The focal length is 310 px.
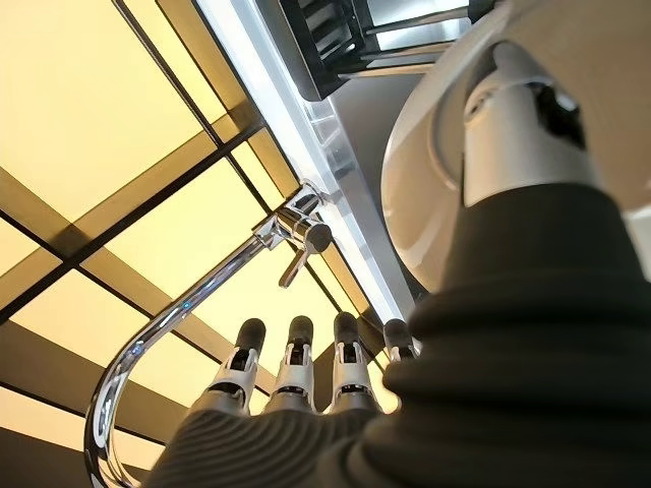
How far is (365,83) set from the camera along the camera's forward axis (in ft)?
1.089

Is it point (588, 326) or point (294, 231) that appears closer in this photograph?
point (588, 326)

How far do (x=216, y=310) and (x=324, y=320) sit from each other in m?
0.257

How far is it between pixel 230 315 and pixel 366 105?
1.380 feet

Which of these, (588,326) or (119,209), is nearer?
(588,326)

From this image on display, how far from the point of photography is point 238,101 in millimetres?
395

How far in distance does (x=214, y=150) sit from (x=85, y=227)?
6.82 inches

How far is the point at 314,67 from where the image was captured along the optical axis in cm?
28.6

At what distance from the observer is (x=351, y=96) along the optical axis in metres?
0.332

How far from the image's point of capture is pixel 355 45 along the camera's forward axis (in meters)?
0.291

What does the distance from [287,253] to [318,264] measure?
0.081 m

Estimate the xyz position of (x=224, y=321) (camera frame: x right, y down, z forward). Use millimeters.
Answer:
(-172, 136, 570)

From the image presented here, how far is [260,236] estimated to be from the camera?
364 mm

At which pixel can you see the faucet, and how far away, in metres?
[220,275], 0.361 metres

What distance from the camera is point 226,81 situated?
1.250 feet

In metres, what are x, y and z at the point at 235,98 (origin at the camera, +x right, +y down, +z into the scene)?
(-0.104, -0.189, 0.393)

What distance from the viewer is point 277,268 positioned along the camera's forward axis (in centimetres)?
57.2
